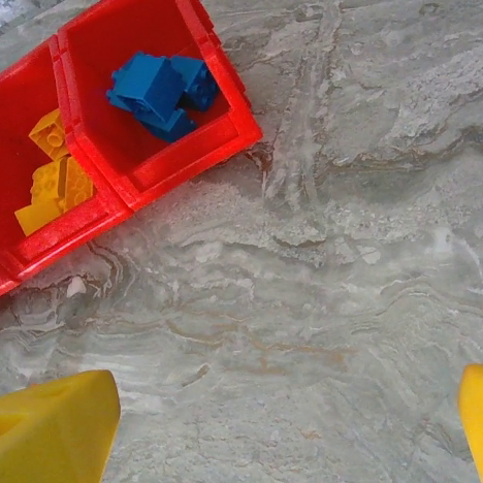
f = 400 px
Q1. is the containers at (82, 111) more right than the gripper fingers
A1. Nope.

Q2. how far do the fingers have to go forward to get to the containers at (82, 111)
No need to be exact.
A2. About 0.24 m.

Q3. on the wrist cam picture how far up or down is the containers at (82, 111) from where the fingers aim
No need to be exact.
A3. 0.03 m up.

